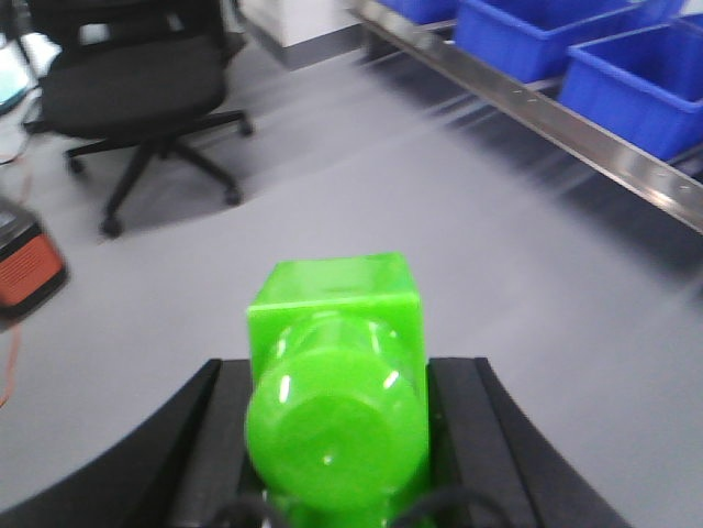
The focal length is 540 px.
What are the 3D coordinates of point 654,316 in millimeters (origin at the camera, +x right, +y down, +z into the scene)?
(811, 194, 1437)

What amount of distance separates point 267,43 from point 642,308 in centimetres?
176.0

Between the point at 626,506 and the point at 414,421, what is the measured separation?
49.69 inches

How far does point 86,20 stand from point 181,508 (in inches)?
73.25

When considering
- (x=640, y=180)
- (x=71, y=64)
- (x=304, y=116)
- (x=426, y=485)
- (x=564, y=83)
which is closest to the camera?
(x=426, y=485)

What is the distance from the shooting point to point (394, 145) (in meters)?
1.957

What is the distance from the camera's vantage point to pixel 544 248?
1602 mm

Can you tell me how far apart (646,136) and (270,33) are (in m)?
1.532

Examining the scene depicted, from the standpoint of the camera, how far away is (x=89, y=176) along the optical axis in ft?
6.213

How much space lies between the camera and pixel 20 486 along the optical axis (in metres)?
1.168

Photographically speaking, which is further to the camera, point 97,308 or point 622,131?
point 97,308

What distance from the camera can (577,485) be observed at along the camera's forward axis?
8.3cm

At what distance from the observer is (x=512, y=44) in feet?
5.041

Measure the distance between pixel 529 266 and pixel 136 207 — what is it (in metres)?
1.220

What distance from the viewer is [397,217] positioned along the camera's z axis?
5.592ft

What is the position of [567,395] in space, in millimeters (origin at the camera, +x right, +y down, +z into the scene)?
(524, 357, 1282)

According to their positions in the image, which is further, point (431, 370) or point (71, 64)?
point (71, 64)

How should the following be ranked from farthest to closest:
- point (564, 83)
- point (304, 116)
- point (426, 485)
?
point (304, 116)
point (564, 83)
point (426, 485)

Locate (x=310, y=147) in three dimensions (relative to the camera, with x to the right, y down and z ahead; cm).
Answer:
(-10.7, -33.3, 196.6)

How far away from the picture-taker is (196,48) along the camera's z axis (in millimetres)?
1656

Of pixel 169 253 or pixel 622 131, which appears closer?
pixel 622 131

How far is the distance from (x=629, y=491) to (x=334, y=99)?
162.1cm

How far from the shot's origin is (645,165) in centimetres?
127.6
